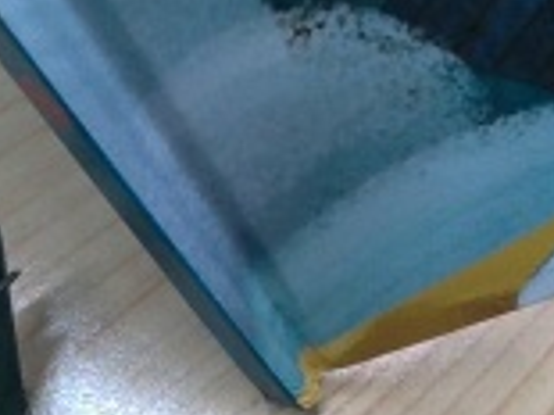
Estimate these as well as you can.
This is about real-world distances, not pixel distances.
The direct distance between the spot at (302, 262) and the spot at (537, 352) works out to 4.7 cm.
The spot at (201, 252) has a depth from the camera of 7.9 cm.
From the camera's viewpoint, the closer of the spot at (302, 262) and the spot at (537, 352) is the spot at (302, 262).
From the viewpoint of this photo, the spot at (384, 159) is 8.0 cm away.
The actual distance between the spot at (294, 313) and the spot at (273, 252) is close to 0.9 cm.
